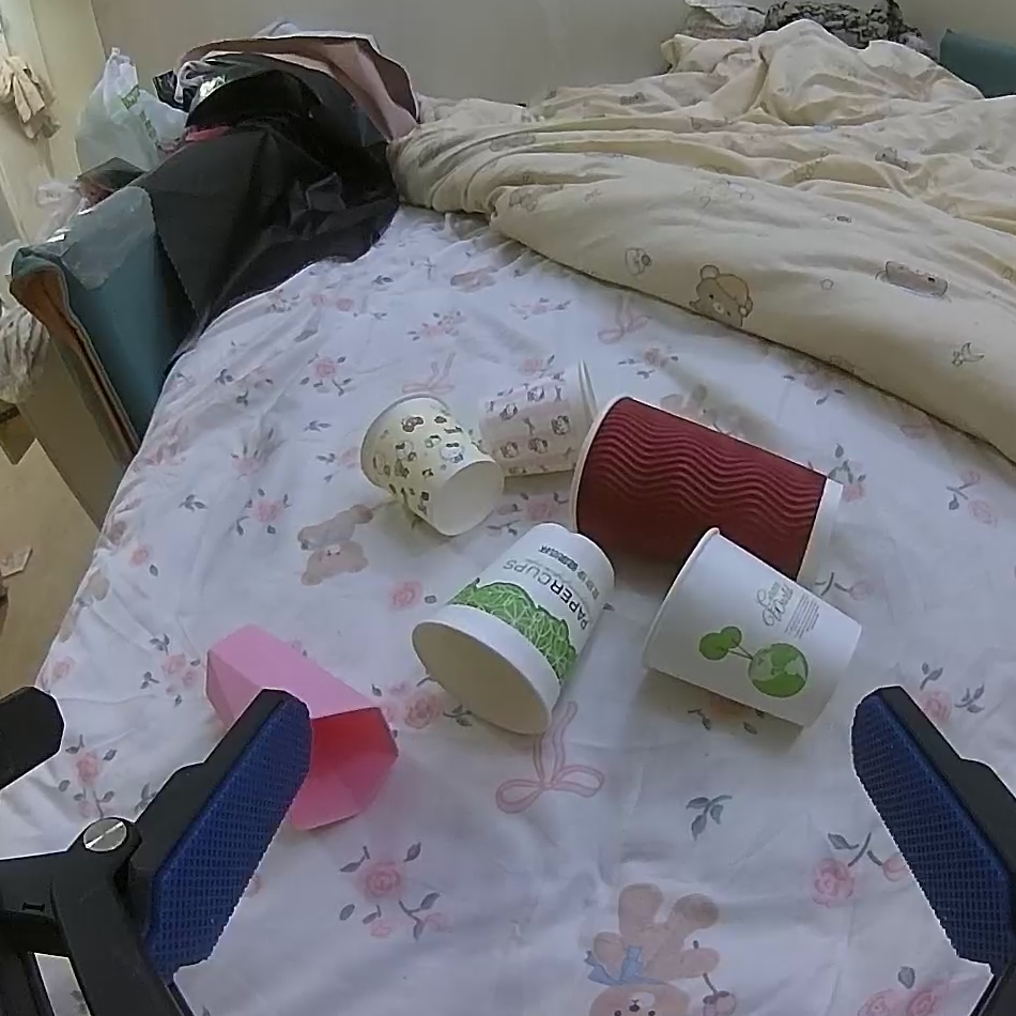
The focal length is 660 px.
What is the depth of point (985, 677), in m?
0.27
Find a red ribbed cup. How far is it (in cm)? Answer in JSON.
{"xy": [659, 478], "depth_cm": 32.4}
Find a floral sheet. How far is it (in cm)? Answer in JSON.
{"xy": [427, 990], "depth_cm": 20.3}
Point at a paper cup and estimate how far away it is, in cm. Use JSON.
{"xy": [736, 628], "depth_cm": 26.1}
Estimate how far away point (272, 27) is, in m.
1.12
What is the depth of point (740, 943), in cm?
20.8
